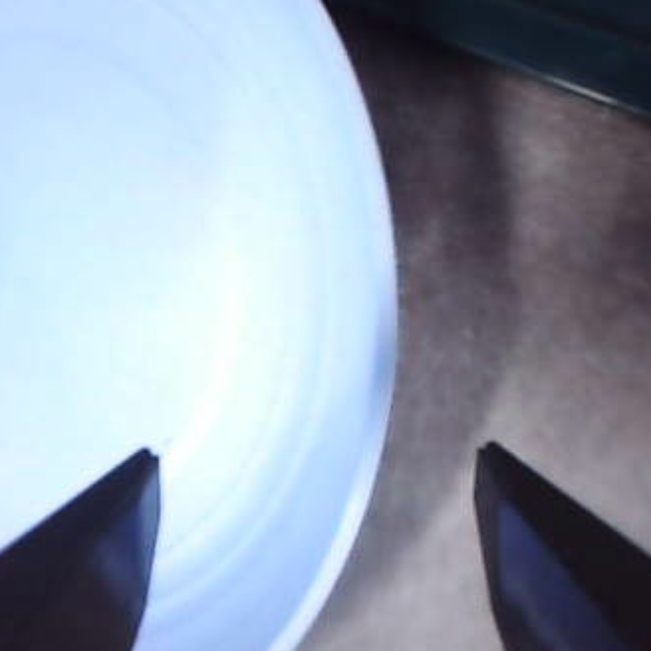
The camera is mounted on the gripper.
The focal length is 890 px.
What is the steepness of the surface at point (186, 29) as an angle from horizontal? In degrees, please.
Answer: 19
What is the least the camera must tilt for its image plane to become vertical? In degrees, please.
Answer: 64
